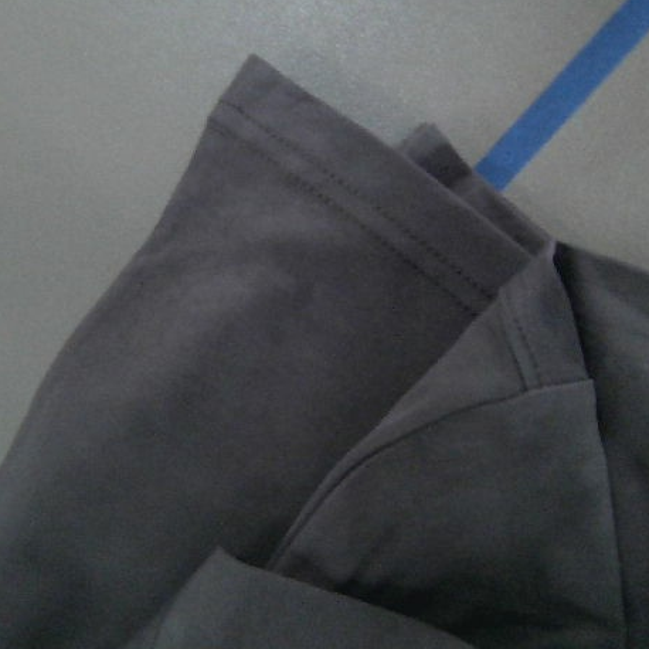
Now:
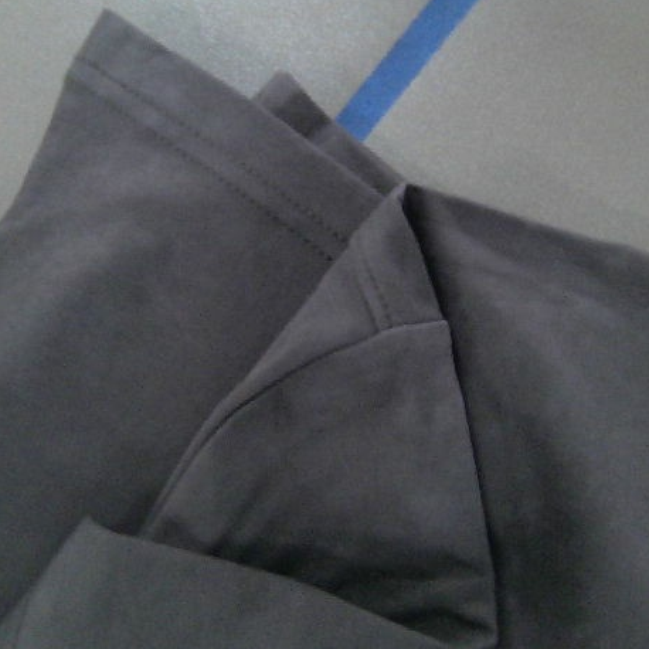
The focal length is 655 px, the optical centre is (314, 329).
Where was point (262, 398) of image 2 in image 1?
[400, 444]
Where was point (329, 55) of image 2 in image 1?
[471, 106]
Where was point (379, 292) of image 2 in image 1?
[527, 349]
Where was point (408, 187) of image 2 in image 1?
[558, 246]
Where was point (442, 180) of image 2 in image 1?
[582, 234]
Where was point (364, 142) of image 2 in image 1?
[503, 192]
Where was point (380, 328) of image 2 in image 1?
[529, 386]
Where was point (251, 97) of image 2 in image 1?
[395, 146]
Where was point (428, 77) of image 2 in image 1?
[572, 131]
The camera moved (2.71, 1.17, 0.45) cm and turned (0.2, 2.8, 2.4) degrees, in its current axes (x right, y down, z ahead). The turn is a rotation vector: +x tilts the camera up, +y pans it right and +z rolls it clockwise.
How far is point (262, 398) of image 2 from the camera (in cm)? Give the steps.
In image 1: (400, 444)
Lens distortion: small
With the camera's turn undone = (400, 444) rotated by (-0.2, -2.8, -2.4) degrees = (372, 443)
Shift in x = 372 - 262 = 110 px
Pixels from centre = 372 - 314 = 58 px
Depth = (focal length · move right - pixels from centre · move ahead) / shift = (655 · 2.71 - 58 · 0.45) / 110 = (1775.05 - 26.1) / 110 = 1748.95 / 110 = 15.9 cm
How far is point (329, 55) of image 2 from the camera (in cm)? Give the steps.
In image 1: (471, 106)
Lens distortion: small
With the camera's turn undone = (471, 106) rotated by (-0.2, -2.8, -2.4) degrees = (428, 105)
Shift in x = 428 - 329 = 99 px
Pixels from centre = 428 - 314 = 114 px
Depth = (focal length · move right - pixels from centre · move ahead) / shift = (655 · 2.71 - 114 · 0.45) / 99 = (1775.05 - 51.3) / 99 = 1723.75 / 99 = 17.4 cm
